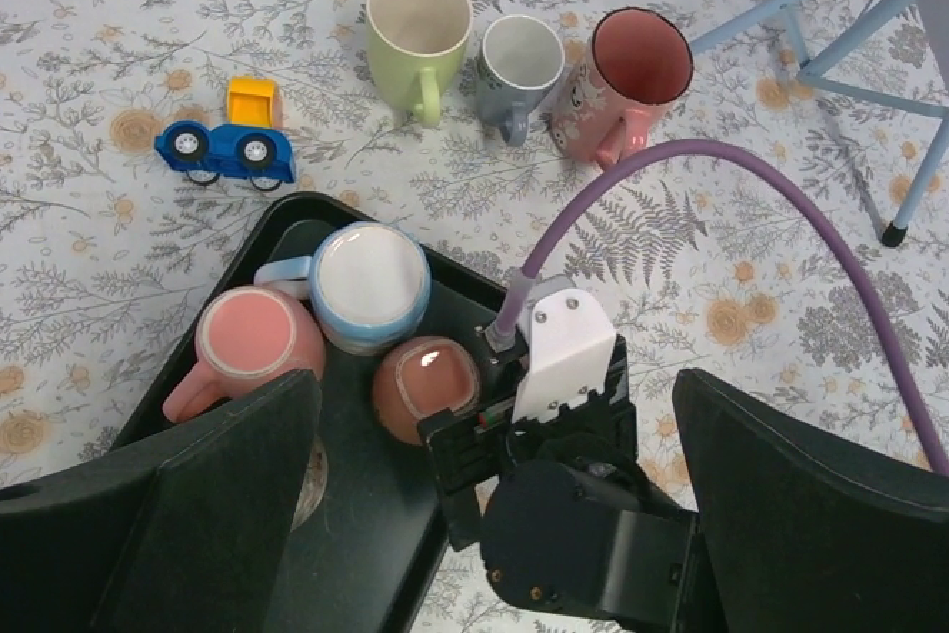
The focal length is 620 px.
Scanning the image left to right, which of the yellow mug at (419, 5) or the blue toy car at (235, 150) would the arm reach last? The yellow mug.
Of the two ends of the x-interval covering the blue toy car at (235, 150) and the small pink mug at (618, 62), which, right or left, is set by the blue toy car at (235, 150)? Left.
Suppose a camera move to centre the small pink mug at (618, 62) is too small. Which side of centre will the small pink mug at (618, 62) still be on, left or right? Right.
